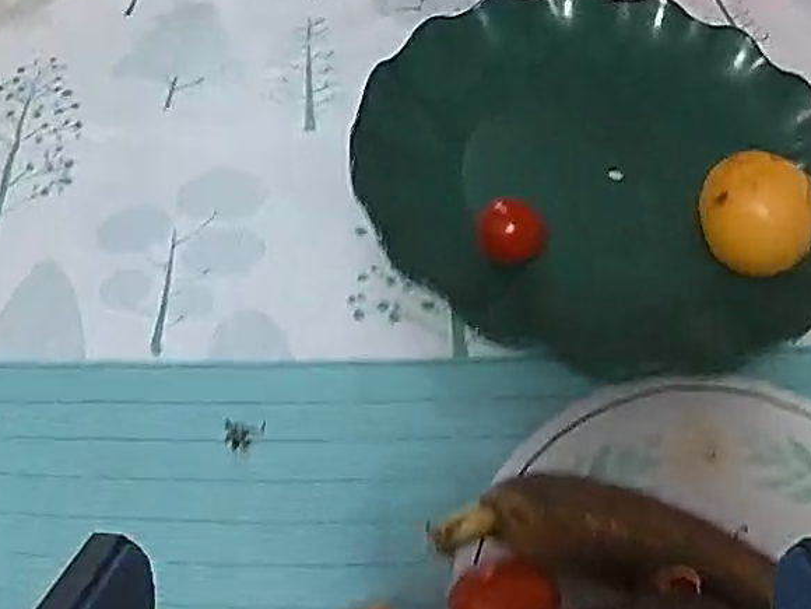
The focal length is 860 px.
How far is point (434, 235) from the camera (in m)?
0.368
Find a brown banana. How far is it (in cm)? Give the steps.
Position in the image: (620, 538)
Edges: (598, 575), (619, 485)
Apparent size = sqrt((619 - 598)^2 + (575 - 485)^2) = 92 px
True size: about 3.1 cm
Distance = focal length * true size / apparent size = 860 * 3.1 / 92 = 29.0 cm
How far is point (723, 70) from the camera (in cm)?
43.3
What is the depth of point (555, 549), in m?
0.273
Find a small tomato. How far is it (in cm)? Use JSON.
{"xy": [511, 230], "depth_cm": 35.8}
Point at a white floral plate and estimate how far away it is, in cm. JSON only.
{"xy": [794, 461], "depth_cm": 33.0}
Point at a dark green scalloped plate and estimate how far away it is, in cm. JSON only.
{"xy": [459, 83], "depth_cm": 42.4}
